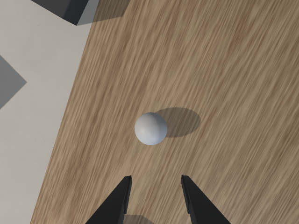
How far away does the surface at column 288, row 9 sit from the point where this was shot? roughly 0.257m
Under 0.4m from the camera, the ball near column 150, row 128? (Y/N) Y
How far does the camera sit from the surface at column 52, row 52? roughly 0.273m
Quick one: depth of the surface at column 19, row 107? roughly 0.288m
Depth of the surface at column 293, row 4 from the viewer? roughly 0.255m
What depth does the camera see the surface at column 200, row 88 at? roughly 0.278m
